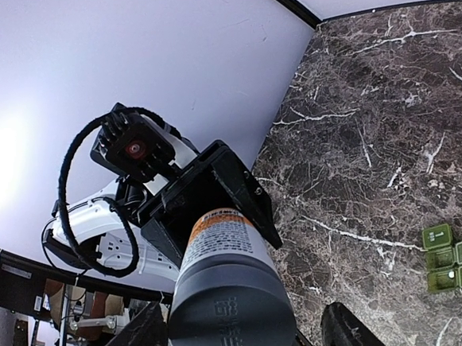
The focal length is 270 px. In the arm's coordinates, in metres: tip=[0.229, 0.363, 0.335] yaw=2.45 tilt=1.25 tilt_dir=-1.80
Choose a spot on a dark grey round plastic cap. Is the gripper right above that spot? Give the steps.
Dark grey round plastic cap: pixel (232, 320)
Where the gripper would land: (246, 317)
Error right in the image ~ -0.001 m
Error up in the image ~ -0.001 m
Image right, in the arm's axes = (cos(yaw), sin(yaw)) = (cos(2.45), sin(2.45)) = (-0.770, 0.638)
Image up, in the arm's axes = (-sin(yaw), cos(yaw)) = (-0.638, -0.770)
Move = error right * image right + error up * image up = -0.001 * (-0.770, 0.638) + (-0.001) * (-0.638, -0.770) = (0.001, 0.000) m
New position = tip + move = (0.229, 0.363) + (0.001, 0.000) = (0.230, 0.363) m
Distance to move = sqrt(0.001**2 + 0.000**2) = 0.001 m
Lined up (within 0.02 m)? 0.001 < 0.02, so yes
